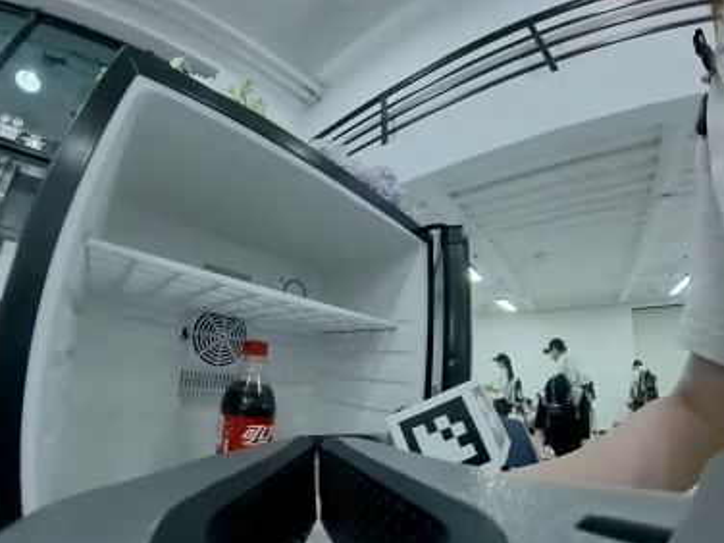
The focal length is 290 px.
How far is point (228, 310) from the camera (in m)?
0.360
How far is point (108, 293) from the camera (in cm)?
29.7
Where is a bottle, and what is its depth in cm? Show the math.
Location: (251, 401)
Opposite edges: (224, 395), (272, 395)
Size in pixels = 272 - 224 = 48 px
Real size ~ 5.2 cm
Depth = focal length * real size / size in pixels = 290 * 5.2 / 48 = 31.4 cm
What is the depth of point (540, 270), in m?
3.629
